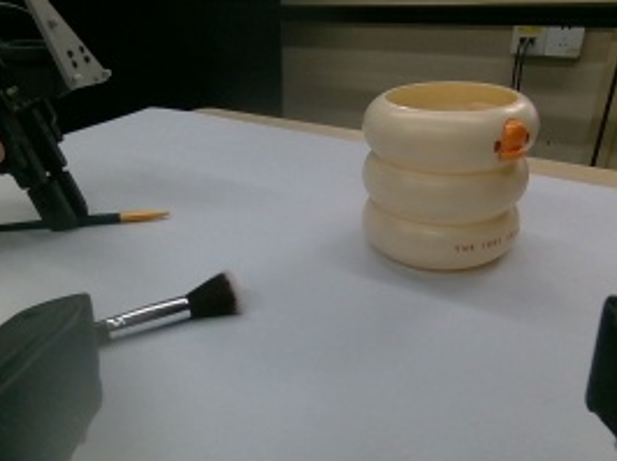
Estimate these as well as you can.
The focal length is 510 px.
Width-wise, the cream ringed holder cup located at (x=451, y=130) comes in at 0.097 m.
From the viewpoint of this photo, the cream ringed holder cup located at (x=451, y=130) is 0.270 m away.
